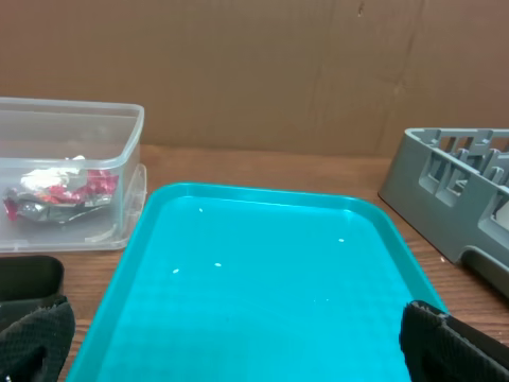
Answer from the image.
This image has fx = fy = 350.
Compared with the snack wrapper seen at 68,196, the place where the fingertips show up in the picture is lower.
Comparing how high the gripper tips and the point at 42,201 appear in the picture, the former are lower.
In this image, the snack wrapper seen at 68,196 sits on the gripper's left.
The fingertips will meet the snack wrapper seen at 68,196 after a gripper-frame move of 157 mm to the left, 71 mm down and 211 mm forward.
